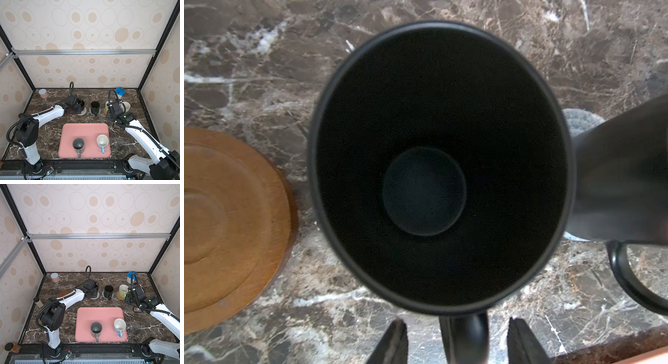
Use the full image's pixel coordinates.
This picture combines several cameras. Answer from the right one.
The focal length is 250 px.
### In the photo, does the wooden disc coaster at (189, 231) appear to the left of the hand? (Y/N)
Y.

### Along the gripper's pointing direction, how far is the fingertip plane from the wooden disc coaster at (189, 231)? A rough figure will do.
6 centimetres.

